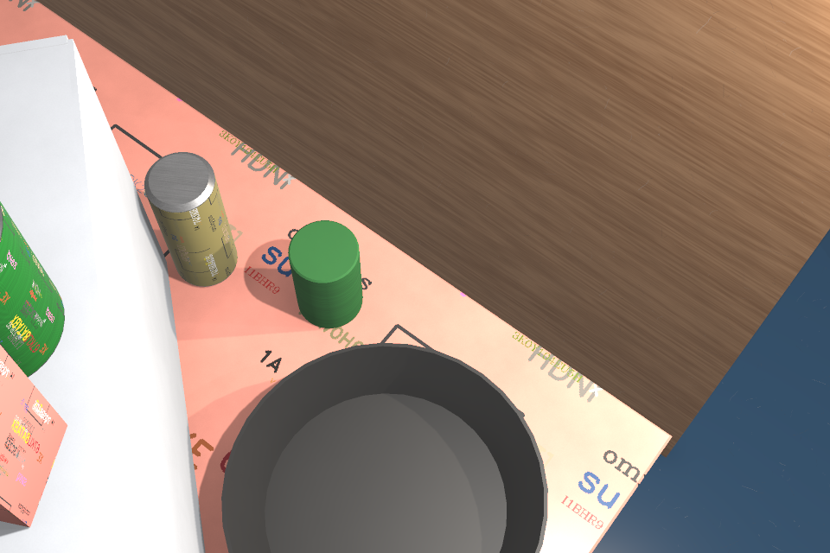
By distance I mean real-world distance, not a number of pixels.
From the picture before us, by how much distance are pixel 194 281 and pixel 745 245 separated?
1.815 ft

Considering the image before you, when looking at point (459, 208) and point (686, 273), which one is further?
point (459, 208)

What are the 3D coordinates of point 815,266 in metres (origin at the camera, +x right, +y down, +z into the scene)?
(0.650, -0.016, 1.777)

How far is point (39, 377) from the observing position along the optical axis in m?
0.574

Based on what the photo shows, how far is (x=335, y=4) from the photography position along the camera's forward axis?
1.270m

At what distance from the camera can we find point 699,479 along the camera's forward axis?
1.617 m

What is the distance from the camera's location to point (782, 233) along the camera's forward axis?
105.5 cm

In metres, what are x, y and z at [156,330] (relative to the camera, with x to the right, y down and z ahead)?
(-0.187, 0.039, 0.793)

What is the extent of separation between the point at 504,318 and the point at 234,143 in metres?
0.725

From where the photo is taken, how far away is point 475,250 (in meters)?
1.519

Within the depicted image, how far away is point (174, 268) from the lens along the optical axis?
938 mm

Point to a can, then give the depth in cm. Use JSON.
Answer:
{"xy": [192, 218], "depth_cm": 82.4}

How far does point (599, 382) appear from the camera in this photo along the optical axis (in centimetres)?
158.3

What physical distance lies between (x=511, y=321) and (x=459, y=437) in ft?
2.513

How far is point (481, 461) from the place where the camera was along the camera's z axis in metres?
0.859

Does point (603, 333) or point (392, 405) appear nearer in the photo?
point (392, 405)

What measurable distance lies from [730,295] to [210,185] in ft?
2.059

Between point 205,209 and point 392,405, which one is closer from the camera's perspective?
point 205,209
